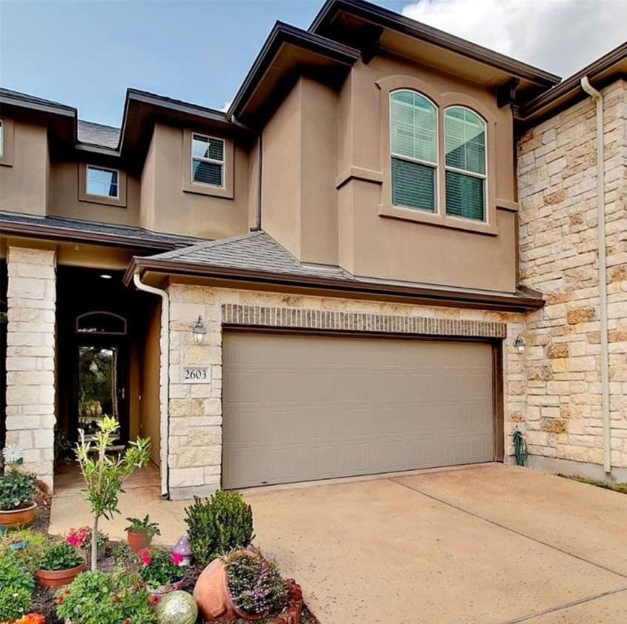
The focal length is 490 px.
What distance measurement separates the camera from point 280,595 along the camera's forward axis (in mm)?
3213

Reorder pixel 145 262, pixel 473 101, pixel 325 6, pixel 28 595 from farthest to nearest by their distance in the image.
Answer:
1. pixel 473 101
2. pixel 325 6
3. pixel 145 262
4. pixel 28 595

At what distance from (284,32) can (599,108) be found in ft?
15.9

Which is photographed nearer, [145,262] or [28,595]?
[28,595]

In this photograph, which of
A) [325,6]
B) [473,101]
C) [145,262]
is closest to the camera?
[145,262]

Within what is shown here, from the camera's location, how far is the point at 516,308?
8.28m

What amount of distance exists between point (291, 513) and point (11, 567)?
2.92 m

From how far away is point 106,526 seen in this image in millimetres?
5039

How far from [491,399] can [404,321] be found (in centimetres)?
230

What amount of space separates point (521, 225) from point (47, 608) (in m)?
8.54

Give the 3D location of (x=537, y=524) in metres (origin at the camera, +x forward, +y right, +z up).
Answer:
(5.21, 2.39, -2.28)

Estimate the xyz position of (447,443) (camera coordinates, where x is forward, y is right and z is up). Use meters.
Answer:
(7.95, 2.19, -2.15)

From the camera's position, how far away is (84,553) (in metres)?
3.90

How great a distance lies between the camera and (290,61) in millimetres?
7258

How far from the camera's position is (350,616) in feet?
10.8

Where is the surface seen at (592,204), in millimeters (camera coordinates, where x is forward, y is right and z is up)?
(7496, 4296, 1660)

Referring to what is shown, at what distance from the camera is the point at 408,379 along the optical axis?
25.5ft

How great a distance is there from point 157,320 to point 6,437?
8.72 ft

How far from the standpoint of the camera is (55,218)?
8703 millimetres

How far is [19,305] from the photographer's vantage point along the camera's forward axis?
641 cm

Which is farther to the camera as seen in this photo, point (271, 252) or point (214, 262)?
point (271, 252)

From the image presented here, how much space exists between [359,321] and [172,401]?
291 centimetres

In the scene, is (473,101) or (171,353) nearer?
(171,353)
